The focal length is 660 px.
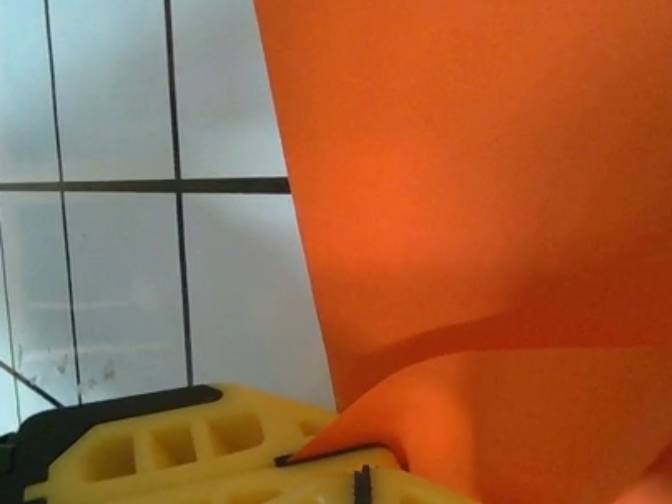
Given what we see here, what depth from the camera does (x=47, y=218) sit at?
0.938ft

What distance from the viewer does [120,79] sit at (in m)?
0.22

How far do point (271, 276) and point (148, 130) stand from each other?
0.07 meters

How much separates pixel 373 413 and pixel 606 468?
0.04 metres

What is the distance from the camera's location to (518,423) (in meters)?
0.11

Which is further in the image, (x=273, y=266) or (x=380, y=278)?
(x=273, y=266)

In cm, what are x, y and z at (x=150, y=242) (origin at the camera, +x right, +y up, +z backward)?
(-5.9, 0.3, -21.1)

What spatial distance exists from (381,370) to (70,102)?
0.18 metres

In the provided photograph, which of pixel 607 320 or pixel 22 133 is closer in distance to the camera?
pixel 607 320

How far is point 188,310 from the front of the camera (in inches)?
7.73

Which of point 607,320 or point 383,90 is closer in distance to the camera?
point 607,320

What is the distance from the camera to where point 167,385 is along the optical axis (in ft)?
0.70

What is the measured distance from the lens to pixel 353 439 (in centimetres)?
12.2

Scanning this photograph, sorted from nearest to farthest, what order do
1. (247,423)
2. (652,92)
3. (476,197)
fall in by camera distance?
(652,92), (476,197), (247,423)

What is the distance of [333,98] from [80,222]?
15.6cm

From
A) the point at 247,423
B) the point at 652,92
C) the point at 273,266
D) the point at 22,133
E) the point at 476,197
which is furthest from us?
the point at 22,133

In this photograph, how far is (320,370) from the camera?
0.15 meters

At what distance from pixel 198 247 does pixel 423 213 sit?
8.6cm

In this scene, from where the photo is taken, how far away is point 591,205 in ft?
0.32

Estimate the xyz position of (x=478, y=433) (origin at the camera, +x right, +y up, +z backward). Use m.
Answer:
(0.024, -0.031, -0.111)

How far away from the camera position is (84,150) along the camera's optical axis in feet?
0.81

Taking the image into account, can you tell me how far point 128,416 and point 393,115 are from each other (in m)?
0.08

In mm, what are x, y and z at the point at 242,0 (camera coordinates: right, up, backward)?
(-23, 60, -159)
